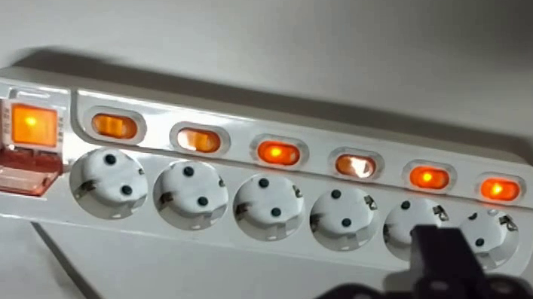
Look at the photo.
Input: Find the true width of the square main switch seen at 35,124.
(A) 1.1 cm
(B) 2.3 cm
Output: B
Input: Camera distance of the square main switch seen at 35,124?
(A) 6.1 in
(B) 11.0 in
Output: B
